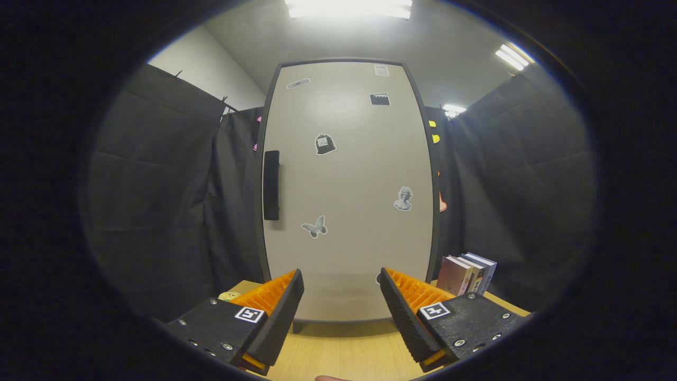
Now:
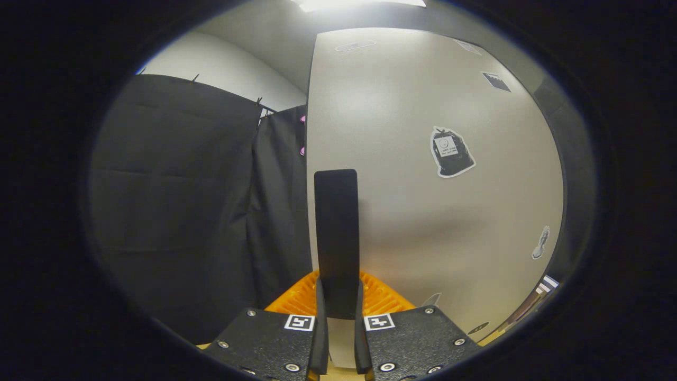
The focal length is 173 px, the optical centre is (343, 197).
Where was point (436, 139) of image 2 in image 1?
[318, 139]
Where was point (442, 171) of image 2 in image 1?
[317, 152]
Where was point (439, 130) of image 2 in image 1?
[320, 135]
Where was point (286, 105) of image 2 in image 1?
[246, 105]
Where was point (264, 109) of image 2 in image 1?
[227, 107]
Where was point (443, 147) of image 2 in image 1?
[320, 142]
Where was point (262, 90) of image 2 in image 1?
[229, 89]
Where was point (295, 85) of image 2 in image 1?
[258, 86]
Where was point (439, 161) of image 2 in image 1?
[317, 148]
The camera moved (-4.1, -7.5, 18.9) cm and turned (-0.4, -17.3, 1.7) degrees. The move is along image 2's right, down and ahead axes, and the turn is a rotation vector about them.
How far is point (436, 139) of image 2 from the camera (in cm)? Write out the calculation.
Match in image 1: (318, 139)
Lens distortion: too large to triangulate
Estimated depth ≈ 13.4 cm
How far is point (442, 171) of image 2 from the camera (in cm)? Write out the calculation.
Match in image 1: (317, 152)
Lens distortion: too large to triangulate
Estimated depth ≈ 13.3 cm
